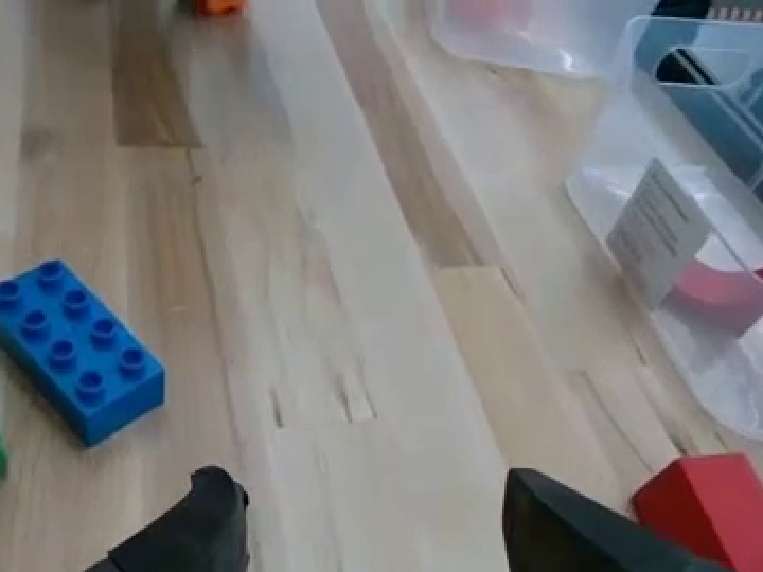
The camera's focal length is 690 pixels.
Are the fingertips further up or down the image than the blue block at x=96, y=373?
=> In the image, the fingertips appear further down.
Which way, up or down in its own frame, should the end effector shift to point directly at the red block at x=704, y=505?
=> Move down.
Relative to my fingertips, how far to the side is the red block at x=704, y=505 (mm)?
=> That's 120 millimetres right.
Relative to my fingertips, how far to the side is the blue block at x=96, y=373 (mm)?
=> That's 79 millimetres left.
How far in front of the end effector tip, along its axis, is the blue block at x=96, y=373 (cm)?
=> Roughly 11.3 centimetres.
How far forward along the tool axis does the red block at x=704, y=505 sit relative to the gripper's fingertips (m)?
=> I'd say 0.101 metres.
